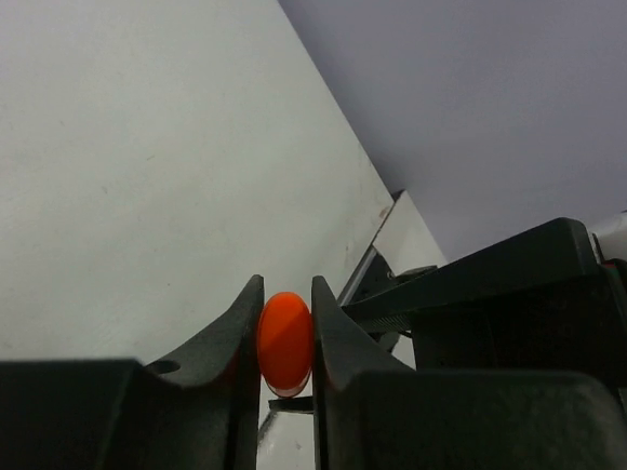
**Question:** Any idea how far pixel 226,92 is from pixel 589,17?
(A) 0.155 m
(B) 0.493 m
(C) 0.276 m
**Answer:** B

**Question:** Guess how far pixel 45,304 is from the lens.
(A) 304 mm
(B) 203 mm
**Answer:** A

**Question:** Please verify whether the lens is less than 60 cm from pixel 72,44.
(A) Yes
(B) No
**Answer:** A

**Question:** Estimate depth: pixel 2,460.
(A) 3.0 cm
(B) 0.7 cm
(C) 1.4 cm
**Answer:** A

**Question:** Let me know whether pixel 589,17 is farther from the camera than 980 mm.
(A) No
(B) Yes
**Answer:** A

